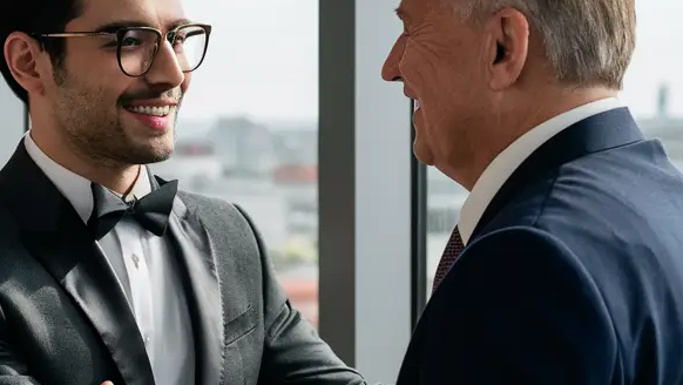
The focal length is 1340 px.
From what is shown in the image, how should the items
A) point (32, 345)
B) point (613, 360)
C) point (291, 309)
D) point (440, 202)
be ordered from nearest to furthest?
point (613, 360)
point (32, 345)
point (291, 309)
point (440, 202)

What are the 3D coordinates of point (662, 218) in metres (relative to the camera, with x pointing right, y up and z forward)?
(0.31, -0.03, 1.32)

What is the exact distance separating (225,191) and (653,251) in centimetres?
183

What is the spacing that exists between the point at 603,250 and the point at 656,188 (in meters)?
0.16

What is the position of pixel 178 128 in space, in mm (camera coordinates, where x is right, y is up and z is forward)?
(-372, 147, 3059)

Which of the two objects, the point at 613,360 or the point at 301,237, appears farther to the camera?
the point at 301,237

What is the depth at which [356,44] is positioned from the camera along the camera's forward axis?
2.35 meters

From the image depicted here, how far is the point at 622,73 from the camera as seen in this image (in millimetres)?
1440

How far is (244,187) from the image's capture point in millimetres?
2950

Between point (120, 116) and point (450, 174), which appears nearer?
point (450, 174)

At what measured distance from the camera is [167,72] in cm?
193

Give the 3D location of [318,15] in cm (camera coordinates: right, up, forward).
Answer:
(-4, 32, 243)

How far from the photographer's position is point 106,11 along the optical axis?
6.36 feet

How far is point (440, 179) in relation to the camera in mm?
2518

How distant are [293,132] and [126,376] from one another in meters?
1.08

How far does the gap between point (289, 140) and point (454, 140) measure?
1.36m

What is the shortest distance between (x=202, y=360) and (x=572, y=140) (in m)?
0.71

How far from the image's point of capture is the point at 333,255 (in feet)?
7.94

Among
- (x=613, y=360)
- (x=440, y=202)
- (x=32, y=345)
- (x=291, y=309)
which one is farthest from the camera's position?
(x=440, y=202)

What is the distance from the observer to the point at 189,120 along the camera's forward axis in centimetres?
305

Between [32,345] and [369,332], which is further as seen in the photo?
[369,332]

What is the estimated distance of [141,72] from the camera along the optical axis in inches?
75.6

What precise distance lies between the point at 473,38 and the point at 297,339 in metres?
0.78
